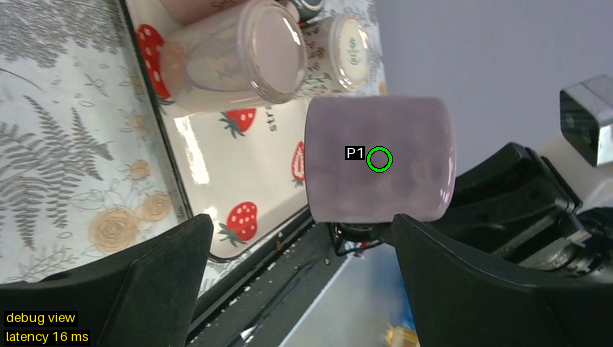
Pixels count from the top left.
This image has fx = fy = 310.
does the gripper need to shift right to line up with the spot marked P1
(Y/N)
Y.
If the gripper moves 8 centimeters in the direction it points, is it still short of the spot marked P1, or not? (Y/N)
N.
